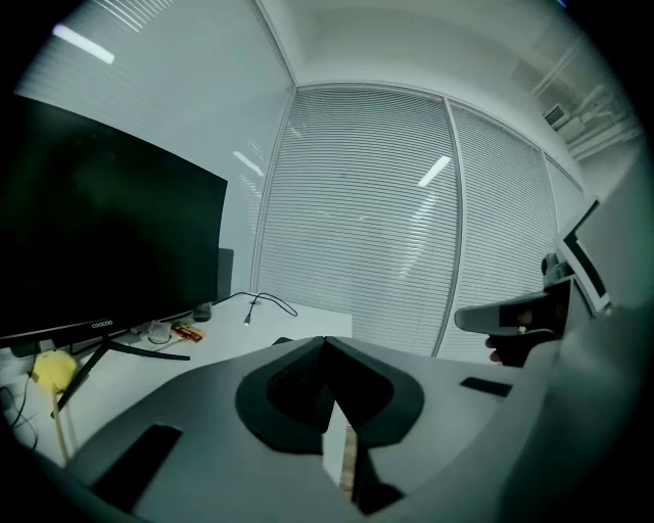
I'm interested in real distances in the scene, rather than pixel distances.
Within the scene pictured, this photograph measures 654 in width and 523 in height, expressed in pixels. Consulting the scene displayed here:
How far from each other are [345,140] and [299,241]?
664 mm

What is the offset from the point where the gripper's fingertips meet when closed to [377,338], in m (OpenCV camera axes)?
(0.273, 0.360, 0.655)

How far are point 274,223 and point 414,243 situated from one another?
2.534 feet

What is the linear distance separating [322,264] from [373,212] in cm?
37.7

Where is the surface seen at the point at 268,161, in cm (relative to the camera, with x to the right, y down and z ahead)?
(-34.8, -61.3, 80.4)

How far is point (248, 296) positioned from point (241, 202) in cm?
48.4

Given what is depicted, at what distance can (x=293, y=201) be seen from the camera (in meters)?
0.828

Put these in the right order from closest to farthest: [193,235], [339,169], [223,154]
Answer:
[193,235] < [223,154] < [339,169]

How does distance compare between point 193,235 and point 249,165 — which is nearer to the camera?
point 193,235

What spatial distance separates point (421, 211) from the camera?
27.88 inches

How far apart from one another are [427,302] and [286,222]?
887 millimetres

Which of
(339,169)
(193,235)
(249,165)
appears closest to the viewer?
(193,235)

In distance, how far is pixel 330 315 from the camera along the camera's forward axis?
701mm

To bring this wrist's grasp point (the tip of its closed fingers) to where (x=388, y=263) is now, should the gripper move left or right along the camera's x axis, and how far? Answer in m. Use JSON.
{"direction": "right", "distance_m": 0.311}

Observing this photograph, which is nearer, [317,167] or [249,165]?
[249,165]

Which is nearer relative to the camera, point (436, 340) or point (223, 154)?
point (223, 154)

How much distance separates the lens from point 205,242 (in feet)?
1.117

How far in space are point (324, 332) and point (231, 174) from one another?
0.776 metres

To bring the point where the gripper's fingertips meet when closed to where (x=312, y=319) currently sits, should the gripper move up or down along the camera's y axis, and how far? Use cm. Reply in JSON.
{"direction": "down", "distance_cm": 18.5}

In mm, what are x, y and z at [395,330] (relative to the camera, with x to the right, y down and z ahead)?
(377, 365, 747)

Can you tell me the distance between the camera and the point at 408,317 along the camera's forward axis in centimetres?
73.5

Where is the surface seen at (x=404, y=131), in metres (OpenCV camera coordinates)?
(0.472, -0.794, 0.699)

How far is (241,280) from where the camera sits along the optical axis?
2.528 ft

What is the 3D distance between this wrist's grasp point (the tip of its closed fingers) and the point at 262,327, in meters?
0.462

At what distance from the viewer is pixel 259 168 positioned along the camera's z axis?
0.742 meters

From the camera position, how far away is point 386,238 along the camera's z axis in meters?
0.745

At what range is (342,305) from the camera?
0.793 metres
